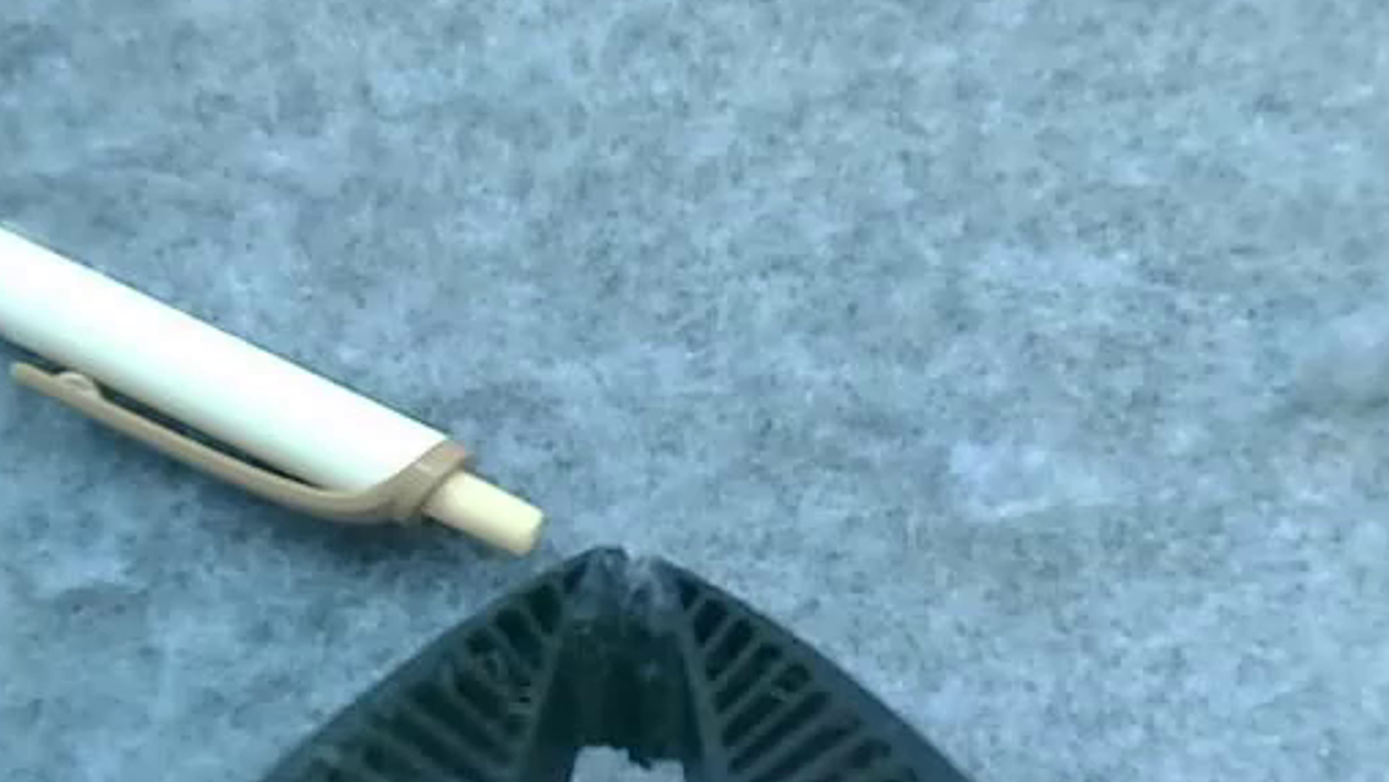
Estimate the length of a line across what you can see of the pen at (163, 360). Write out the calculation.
Real span ≈ 1.4 cm
Edge pixels: (129, 434), (185, 315)
Span in pixels = √((185 - 129)² + (434 - 315)²) = 132 px
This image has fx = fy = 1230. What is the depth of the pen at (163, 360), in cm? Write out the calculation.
Distance from the camera = focal length · real span / span in pixels = 1230 · 1.4 / 132 = 13.0 cm
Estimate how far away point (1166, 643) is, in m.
0.13
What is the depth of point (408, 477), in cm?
12.8
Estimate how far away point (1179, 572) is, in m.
0.13
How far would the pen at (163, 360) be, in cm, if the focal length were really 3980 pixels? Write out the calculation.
Distance from the camera = focal length · real span / span in pixels = 3980 · 1.4 / 132 = 42.2 cm
